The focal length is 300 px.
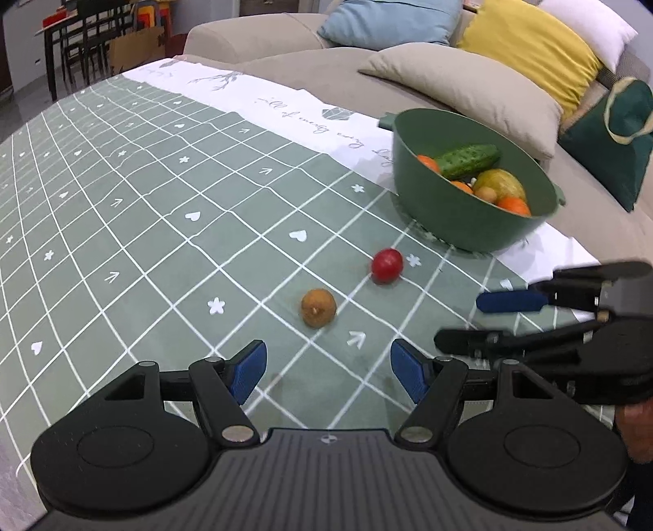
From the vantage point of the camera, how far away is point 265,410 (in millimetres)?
179

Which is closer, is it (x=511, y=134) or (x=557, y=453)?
(x=557, y=453)

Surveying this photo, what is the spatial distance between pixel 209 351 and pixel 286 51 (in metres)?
0.879

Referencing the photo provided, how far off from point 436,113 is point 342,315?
27.4 centimetres

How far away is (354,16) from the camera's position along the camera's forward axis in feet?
2.446

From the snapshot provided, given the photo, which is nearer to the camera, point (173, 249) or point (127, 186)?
point (173, 249)

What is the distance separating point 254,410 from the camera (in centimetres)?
17.8

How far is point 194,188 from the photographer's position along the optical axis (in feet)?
0.963

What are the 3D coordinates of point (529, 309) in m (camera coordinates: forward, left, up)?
(0.176, -0.138, -0.025)

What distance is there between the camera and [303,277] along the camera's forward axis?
0.245m

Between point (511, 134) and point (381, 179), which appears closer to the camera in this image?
point (381, 179)

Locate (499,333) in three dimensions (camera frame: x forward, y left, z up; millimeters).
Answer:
(142, -91, -32)

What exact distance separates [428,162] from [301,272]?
0.159m

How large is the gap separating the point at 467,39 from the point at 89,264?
3.534 feet

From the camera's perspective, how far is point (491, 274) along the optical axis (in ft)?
0.912

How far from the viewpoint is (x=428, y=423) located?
6.3cm

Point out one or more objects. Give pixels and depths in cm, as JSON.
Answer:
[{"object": "brown longan", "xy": [318, 307], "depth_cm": 20.7}]

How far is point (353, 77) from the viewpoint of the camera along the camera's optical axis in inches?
22.04
